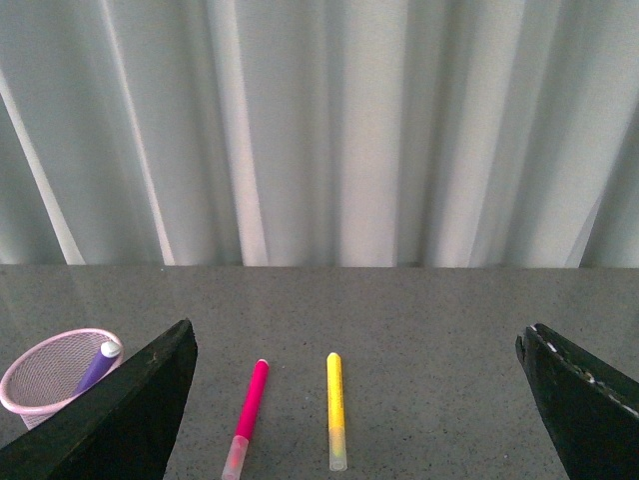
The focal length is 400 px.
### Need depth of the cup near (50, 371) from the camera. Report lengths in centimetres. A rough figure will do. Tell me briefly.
36 cm from the camera.

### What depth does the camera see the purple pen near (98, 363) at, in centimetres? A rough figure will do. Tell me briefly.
That's 34 cm.

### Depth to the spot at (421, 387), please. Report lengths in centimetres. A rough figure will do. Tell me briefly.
Roughly 43 cm from the viewpoint.

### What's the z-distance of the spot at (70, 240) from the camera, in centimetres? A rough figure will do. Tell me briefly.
63 cm, roughly.

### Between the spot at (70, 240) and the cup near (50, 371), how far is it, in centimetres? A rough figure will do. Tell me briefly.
They're about 34 cm apart.

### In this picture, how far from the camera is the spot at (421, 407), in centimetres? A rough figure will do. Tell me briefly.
The depth is 41 cm.

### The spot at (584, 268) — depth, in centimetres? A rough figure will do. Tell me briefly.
The spot at (584, 268) sits about 64 cm away.

